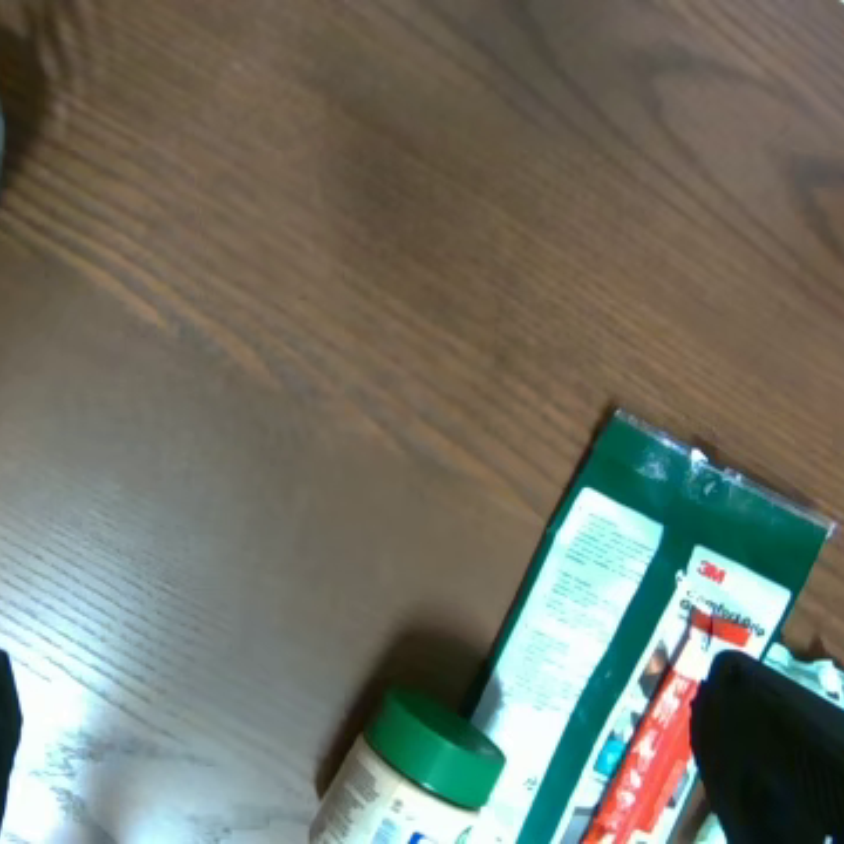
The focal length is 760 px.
[request] gripper to the round green plastic lid at (x=425, y=739): go left or go right?
[reply] Right.
[request] How far in front of the tool tip does the round green plastic lid at (x=425, y=739) sit along the gripper's axis, ignoring sideways offset?
[reply] 173 mm.
[request] tell me up or down in the wrist image to point at the round green plastic lid at (x=425, y=739)
[reply] Down.
